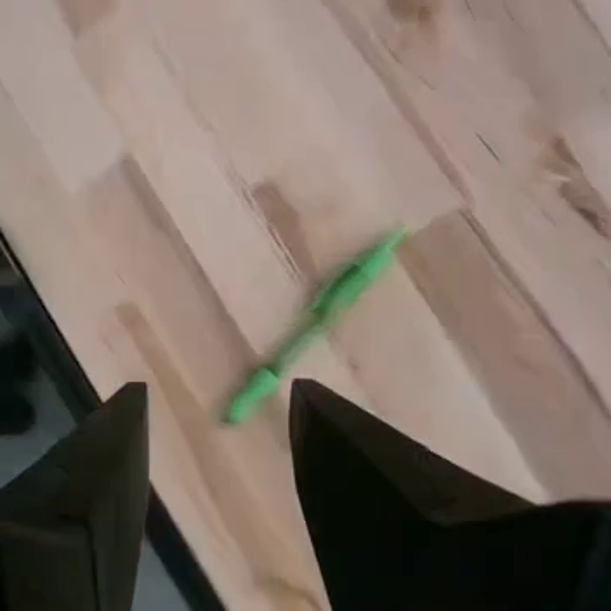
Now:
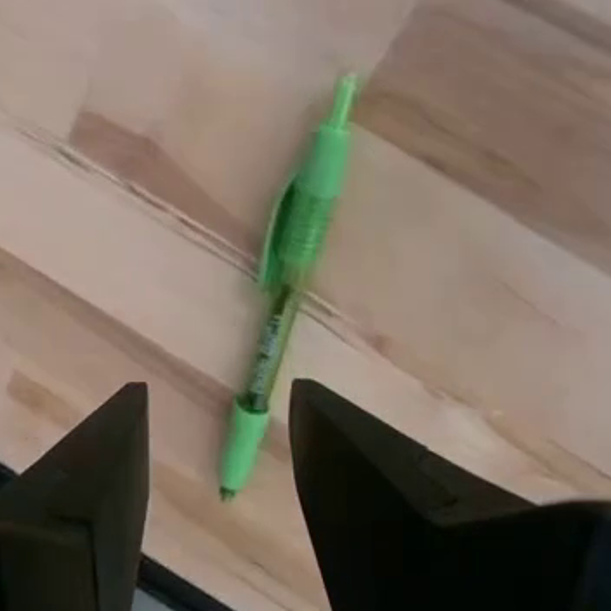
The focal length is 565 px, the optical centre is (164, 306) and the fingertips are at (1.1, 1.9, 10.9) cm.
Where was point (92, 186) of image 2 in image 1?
[250, 218]
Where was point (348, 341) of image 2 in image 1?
[338, 360]
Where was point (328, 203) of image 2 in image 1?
[368, 281]
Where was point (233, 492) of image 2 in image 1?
[232, 423]
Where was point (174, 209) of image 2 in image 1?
[287, 250]
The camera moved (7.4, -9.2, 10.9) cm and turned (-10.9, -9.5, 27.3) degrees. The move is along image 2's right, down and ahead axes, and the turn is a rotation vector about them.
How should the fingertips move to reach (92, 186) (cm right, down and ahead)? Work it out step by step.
Same point in image 1: (250, 218)
Lens distortion: small
Without the rotation = (250, 218) rotated by (10.9, 9.5, -27.3) degrees = (271, 46)
Shift in x = 271 - 92 = 179 px
Pixels from centre = 271 - 164 = 107 px
Depth = (focal length · move right - pixels from centre · move ahead) / shift = (565 · 7.4 - 107 · 10.9) / 179 = (4181 - 1166.3) / 179 = 3014.7 / 179 = 16.8 cm
Right of the camera = (x - centre x) · depth / focal length = (92 - 164) · 16.8 / 565 = -2.1 cm
Down from the camera = (y - centre y) · depth / focal length = (186 - 306) · 16.8 / 565 = -3.6 cm
From the fingertips = (right, down, depth) - fingertips = (-2.1, -3.6, 16.8) - (1.1, 1.9, 10.9) = (-3.2, -5.5, 5.9) cm
Between the fingers? no
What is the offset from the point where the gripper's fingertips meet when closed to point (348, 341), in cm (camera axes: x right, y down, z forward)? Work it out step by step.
Same point in image 1: (338, 360)
Lens distortion: small
Without the rotation = (338, 360) rotated by (10.9, 9.5, -27.3) degrees = (427, 139)
Shift in y = 139 - 341 = -202 px
Pixels from centre = 139 - 306 = -167 px
Depth = (focal length · move down - pixels from centre · move ahead) / shift = (565 · (-9.2) - (-167) · 10.9) / (-202) = (-5198 - (-1820.3)) / (-202) = -3377.7 / (-202) = 16.7 cm
Right of the camera = (x - centre x) · depth / focal length = (348 - 164) · 16.7 / 565 = 5.4 cm
Down from the camera = (y - centre y) · depth / focal length = (341 - 306) · 16.7 / 565 = 1.0 cm
From the fingertips = (right, down, depth) - fingertips = (5.4, 1.0, 16.7) - (1.1, 1.9, 10.9) = (4.3, -0.9, 5.8) cm
Between the fingers? no
